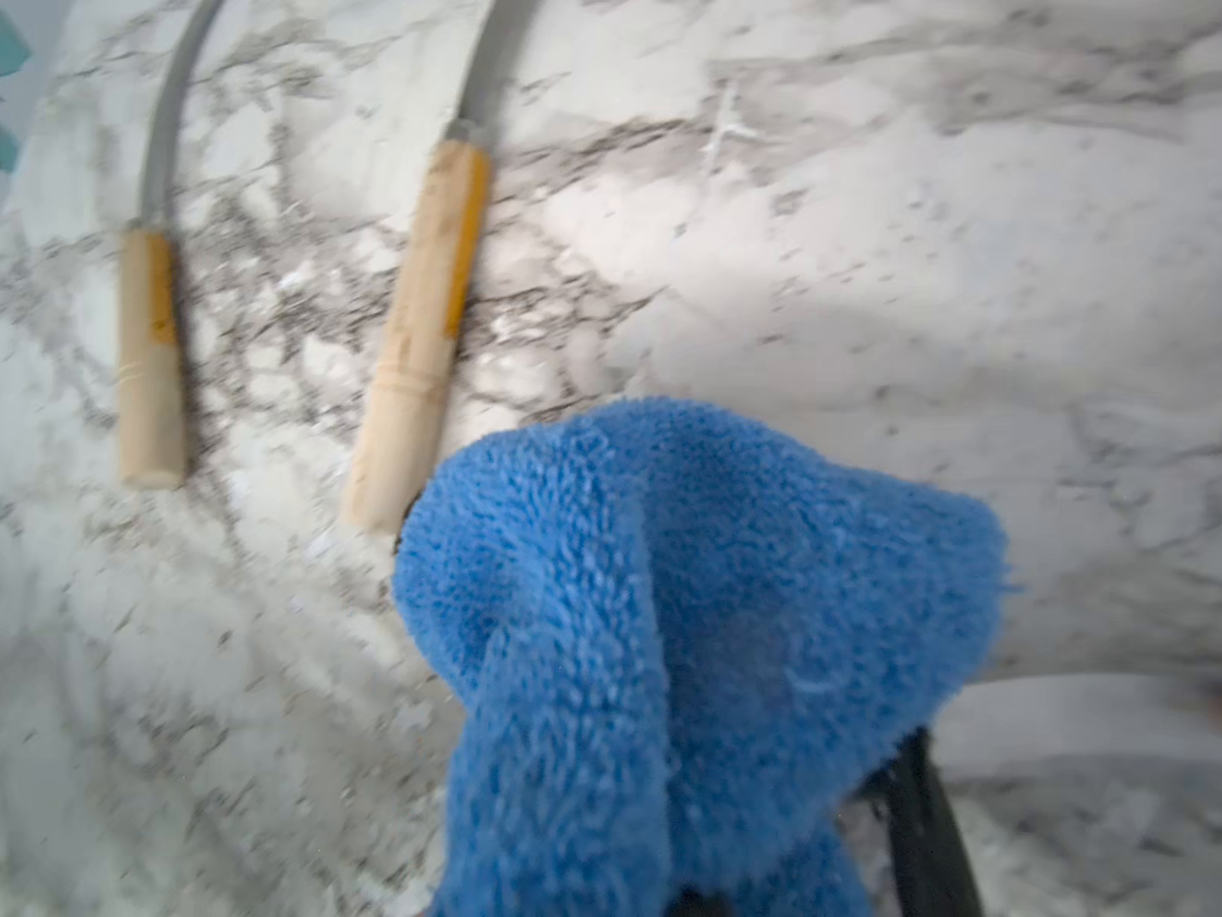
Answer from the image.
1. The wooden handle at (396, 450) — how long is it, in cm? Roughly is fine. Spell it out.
thirteen centimetres
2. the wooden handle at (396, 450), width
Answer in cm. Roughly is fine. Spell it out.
two centimetres
